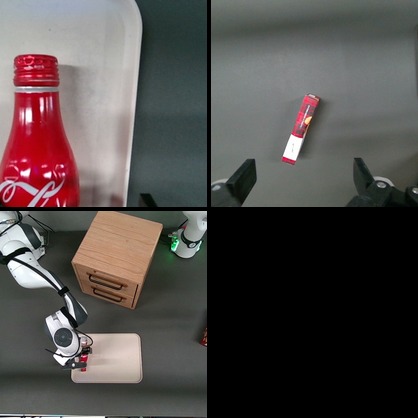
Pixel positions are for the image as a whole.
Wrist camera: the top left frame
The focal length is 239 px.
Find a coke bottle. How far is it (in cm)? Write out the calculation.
Location: (37, 177)
Edges: (2, 159), (74, 159)
Apparent size = 74 - 2 = 72 px
Physical size: about 4.2 cm
Depth = focal length * physical size / apparent size = 239 * 4.2 / 72 = 13.9 cm
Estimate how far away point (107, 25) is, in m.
0.175
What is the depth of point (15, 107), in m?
0.141
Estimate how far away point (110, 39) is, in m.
0.176
